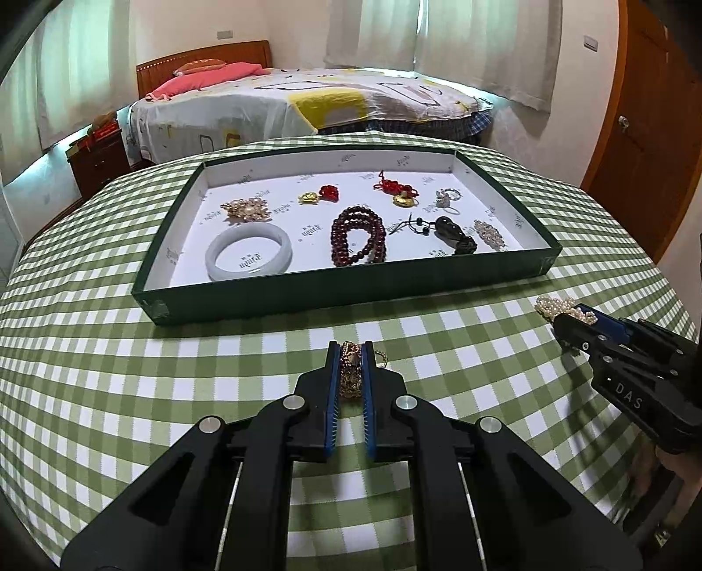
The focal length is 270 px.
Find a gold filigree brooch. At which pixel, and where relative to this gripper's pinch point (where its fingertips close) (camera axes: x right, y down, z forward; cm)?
[350, 368], offset (0.0, 0.6, -0.5)

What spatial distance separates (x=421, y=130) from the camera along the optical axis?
32.41 inches

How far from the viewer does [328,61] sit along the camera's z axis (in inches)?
64.31

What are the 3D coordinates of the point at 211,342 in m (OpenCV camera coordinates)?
(-0.088, 0.037, 0.151)

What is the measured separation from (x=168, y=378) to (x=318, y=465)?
102 millimetres

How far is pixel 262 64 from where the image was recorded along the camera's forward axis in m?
1.942

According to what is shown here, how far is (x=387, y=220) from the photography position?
0.804 feet

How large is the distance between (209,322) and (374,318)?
0.109m

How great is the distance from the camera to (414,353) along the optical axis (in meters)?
0.154

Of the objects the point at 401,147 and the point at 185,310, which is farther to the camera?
the point at 401,147

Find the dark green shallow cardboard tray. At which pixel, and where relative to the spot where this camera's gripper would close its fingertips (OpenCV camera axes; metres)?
[351,288], offset (0.000, -0.032, 0.033)

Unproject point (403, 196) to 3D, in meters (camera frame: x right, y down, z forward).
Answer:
(0.055, -0.091, 0.270)

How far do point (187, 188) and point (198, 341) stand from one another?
0.167 meters

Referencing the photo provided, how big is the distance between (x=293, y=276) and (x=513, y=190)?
36.4cm

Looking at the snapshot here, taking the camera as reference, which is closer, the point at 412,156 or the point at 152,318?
the point at 152,318

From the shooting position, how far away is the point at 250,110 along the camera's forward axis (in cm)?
49.5

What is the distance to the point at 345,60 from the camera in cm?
154.3

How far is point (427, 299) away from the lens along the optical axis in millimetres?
184

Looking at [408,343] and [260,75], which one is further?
[260,75]

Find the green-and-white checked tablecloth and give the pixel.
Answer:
(88, 352)
